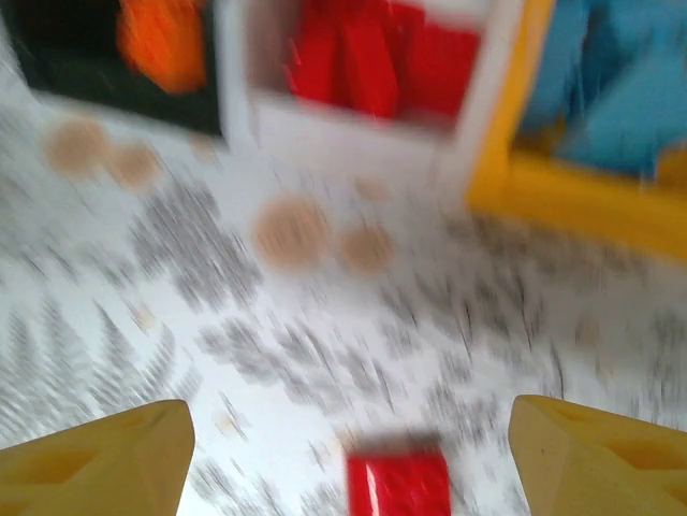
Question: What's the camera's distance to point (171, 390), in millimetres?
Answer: about 219 millimetres

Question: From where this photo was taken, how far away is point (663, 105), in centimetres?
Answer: about 17.1 centimetres

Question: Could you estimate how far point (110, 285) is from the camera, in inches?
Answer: about 9.2 inches

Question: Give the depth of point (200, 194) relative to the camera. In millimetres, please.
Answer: about 241 millimetres

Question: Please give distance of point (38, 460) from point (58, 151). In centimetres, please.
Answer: about 24.5 centimetres

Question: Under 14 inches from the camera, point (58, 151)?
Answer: yep

